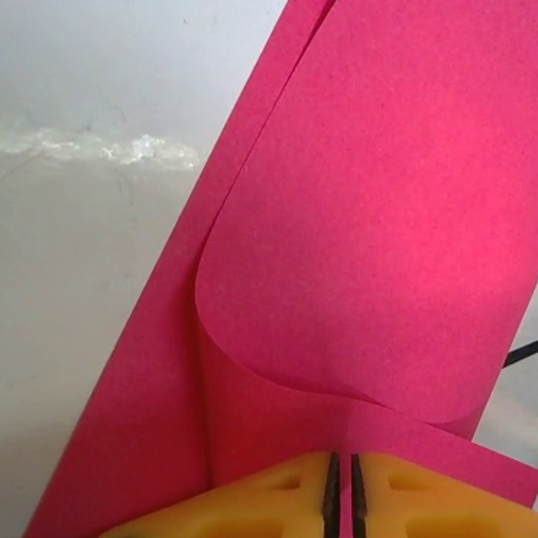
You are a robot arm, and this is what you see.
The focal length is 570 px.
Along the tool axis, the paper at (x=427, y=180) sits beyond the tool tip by 2.5 cm.
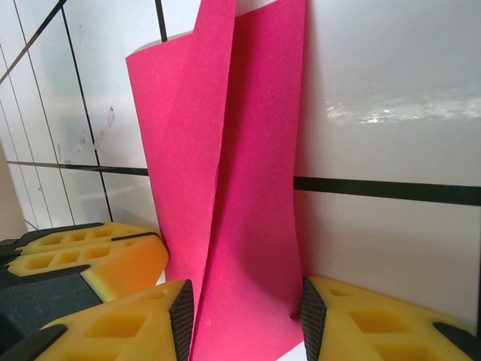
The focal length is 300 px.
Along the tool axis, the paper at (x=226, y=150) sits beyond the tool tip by 2.4 cm.
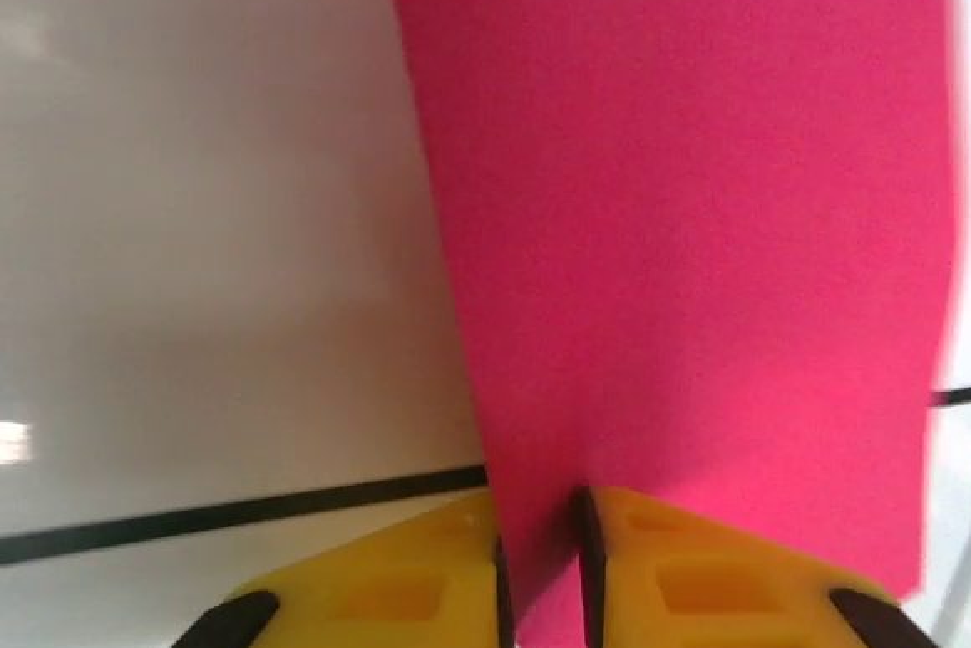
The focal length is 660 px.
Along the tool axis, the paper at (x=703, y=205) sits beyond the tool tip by 1.9 cm.
